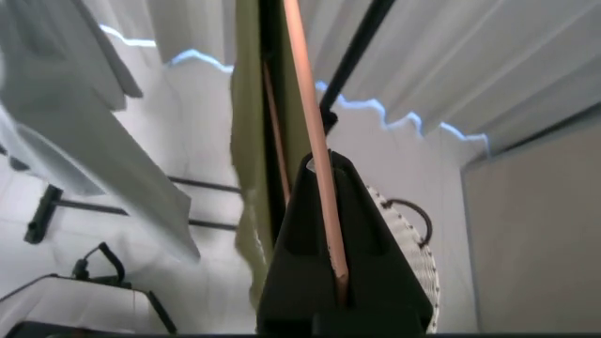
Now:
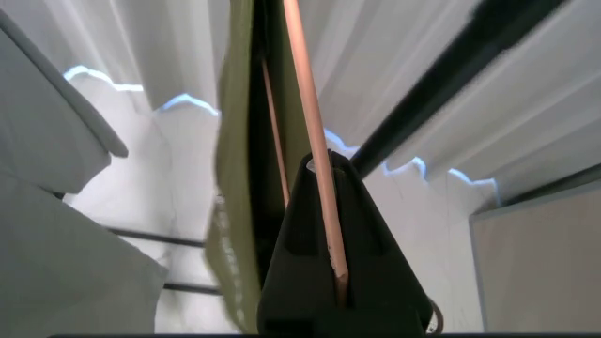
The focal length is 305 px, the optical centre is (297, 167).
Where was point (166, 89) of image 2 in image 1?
[176, 46]
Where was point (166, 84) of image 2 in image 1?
[177, 40]
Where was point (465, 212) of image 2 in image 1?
[457, 164]
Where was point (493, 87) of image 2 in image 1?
[483, 33]
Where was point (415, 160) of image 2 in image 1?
[411, 115]
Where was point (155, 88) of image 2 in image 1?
[166, 45]
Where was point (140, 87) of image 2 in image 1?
[152, 44]
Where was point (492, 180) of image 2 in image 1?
[483, 135]
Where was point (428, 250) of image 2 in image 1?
[422, 196]
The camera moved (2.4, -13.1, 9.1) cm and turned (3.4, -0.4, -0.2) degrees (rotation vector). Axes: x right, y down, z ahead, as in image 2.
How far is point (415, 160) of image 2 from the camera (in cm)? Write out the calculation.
Match in image 1: (411, 115)
Lens distortion: small
Without the rotation = (411, 115) rotated by (-3.4, 0.4, 0.2) degrees = (413, 134)
Disparity in y = 134 - 160 = -26 px
Pixels from centre = 134 - 167 = -33 px
Depth = (focal length * move down - pixels from centre * move ahead) / disparity = (305 * (-13.1) - (-33) * 9.1) / (-26) = (-3995.5 - (-300.3)) / (-26) = -3695.2 / (-26) = 142.1 cm
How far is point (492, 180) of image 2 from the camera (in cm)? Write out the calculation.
Match in image 1: (483, 135)
Lens distortion: small
Without the rotation = (483, 135) rotated by (-3.4, 0.4, 0.2) degrees = (485, 154)
Disparity in y = 154 - 180 = -26 px
Pixels from centre = 154 - 167 = -13 px
Depth = (focal length * move down - pixels from centre * move ahead) / disparity = (305 * (-13.1) - (-13) * 9.1) / (-26) = (-3995.5 - (-118.3)) / (-26) = -3877.2 / (-26) = 149.1 cm
